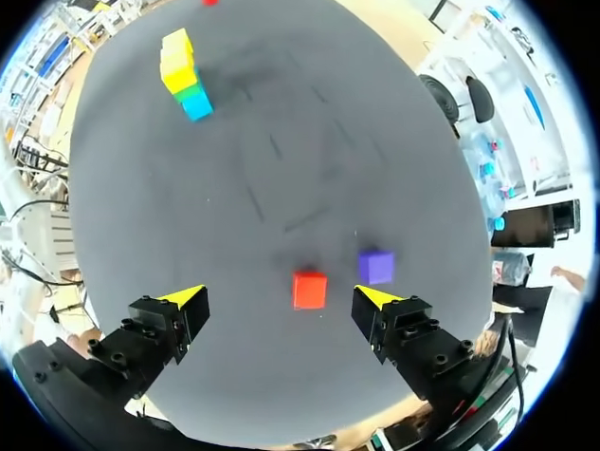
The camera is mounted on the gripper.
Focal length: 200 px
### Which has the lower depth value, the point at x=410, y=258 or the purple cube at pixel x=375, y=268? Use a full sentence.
Of the point at x=410, y=258 and the purple cube at pixel x=375, y=268, the shallower in depth is the purple cube at pixel x=375, y=268.

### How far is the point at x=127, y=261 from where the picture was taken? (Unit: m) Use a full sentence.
From the lens, the point at x=127, y=261 is about 0.189 meters away.

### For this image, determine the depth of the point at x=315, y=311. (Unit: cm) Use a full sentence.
In camera coordinates, the point at x=315, y=311 has a depth of 21.2 centimeters.

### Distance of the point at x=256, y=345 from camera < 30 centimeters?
yes

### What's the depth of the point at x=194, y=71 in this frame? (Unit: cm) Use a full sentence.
Looking through the camera, the point at x=194, y=71 is about 13.5 centimeters away.

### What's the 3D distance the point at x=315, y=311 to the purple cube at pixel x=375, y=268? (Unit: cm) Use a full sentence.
Going straight from the point at x=315, y=311 to the purple cube at pixel x=375, y=268 covers 8.4 centimeters.

